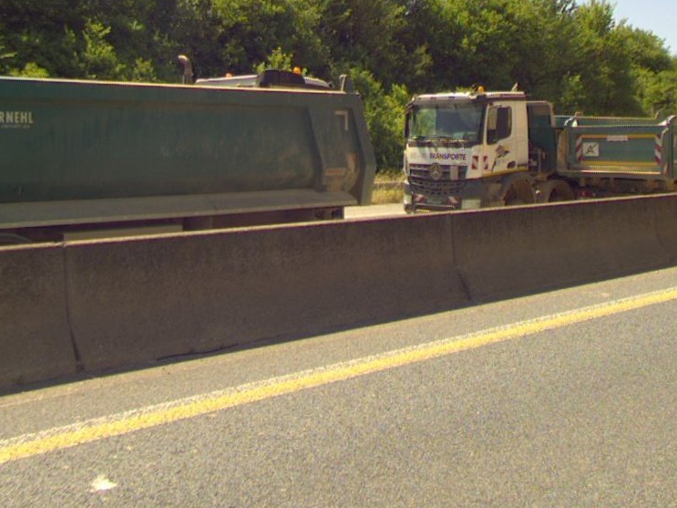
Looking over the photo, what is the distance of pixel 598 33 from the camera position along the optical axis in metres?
61.1

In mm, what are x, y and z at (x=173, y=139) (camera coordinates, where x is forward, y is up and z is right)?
(10237, 1254, -1901)

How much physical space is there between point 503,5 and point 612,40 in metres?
11.4

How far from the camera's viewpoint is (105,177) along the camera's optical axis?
9.73 meters

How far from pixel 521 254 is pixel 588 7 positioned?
58.0 m

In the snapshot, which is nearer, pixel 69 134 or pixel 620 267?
pixel 69 134

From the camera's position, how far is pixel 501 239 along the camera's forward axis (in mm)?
9151

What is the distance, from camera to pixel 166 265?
643 cm

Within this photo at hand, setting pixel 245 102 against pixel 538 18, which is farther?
pixel 538 18

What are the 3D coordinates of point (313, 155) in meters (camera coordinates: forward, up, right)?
(11.77, 1.24, -0.33)

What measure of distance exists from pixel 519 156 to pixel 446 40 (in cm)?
3109

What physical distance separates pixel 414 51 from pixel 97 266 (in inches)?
1731

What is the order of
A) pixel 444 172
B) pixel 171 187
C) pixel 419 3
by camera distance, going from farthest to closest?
pixel 419 3
pixel 444 172
pixel 171 187

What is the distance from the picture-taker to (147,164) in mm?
10027

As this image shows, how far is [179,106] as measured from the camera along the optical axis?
10.2 metres

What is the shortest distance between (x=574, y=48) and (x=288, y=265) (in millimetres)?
54768

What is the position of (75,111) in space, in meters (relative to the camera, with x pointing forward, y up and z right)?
(9.32, 1.44, -2.80)

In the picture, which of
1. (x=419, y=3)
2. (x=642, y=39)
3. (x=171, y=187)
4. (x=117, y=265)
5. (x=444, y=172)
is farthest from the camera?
(x=642, y=39)

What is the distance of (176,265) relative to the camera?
6.47m

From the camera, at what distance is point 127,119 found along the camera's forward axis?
9774mm

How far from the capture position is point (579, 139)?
21078 mm

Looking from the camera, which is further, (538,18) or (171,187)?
(538,18)

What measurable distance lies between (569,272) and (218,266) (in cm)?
443
